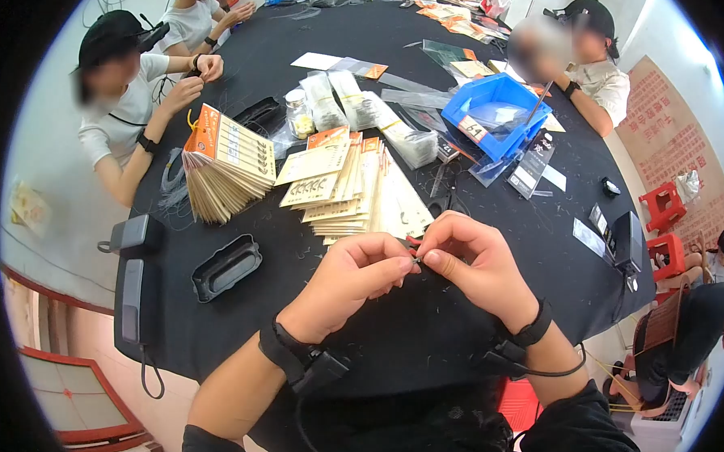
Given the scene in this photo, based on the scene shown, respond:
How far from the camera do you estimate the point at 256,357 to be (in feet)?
0.650

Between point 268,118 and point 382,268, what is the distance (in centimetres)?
35.2

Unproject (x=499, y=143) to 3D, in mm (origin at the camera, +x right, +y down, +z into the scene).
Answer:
(208, -129, 324)

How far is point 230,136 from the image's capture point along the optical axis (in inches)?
10.52

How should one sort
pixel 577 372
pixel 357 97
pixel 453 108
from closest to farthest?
pixel 577 372, pixel 453 108, pixel 357 97

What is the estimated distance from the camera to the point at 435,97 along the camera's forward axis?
0.430 metres

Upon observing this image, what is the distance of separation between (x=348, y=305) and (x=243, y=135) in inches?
10.15

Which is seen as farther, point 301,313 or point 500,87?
point 500,87

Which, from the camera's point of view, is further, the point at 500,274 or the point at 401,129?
the point at 401,129

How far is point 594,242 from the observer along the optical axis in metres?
0.307

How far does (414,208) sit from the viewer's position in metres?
0.320

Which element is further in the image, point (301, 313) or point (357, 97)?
point (357, 97)

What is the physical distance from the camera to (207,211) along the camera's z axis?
0.296 metres

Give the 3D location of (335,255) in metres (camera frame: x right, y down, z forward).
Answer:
(-0.025, 0.027, 0.232)

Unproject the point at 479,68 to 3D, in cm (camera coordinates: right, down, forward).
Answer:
(28.7, -40.6, 48.6)

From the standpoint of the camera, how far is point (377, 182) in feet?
1.050

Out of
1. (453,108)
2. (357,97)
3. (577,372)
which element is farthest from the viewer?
(357,97)

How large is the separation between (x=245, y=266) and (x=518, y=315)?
1.067ft

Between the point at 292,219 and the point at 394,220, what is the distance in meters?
0.135

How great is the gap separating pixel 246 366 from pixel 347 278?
136 mm

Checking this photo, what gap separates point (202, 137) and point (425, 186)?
0.298m

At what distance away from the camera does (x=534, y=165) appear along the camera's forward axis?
0.359 meters

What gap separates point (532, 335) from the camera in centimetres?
18.9
